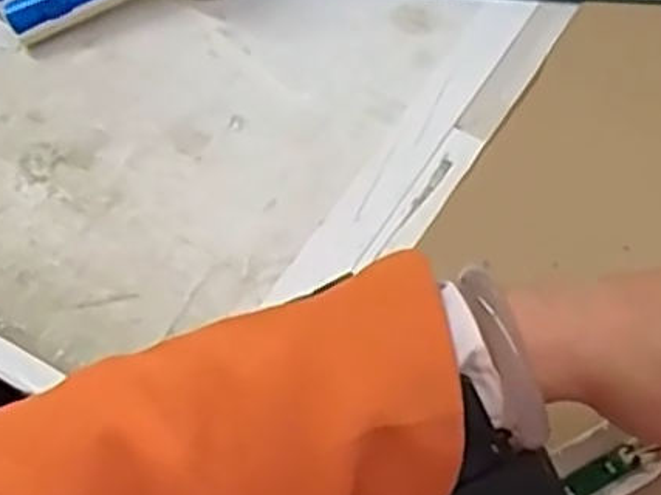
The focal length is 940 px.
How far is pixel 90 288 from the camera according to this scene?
0.520 m

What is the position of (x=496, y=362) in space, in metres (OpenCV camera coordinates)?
(0.059, 0.040, 0.324)

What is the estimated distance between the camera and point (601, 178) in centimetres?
51.0

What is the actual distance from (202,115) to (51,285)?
0.413 ft

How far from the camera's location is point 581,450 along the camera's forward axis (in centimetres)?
41.3

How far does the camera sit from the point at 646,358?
32.0 centimetres

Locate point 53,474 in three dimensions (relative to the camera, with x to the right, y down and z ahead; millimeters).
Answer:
(-82, 70, 312)

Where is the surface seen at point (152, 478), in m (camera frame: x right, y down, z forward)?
(-0.053, 0.072, 0.311)

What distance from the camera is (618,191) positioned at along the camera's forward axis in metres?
0.505

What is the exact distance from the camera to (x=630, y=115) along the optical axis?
526 mm

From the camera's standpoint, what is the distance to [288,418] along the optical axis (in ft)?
1.037

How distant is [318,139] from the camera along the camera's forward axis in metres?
0.543

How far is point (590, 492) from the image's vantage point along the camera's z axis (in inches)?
16.17

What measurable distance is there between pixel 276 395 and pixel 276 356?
0.013 metres

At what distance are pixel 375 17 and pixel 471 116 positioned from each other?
9.8 centimetres
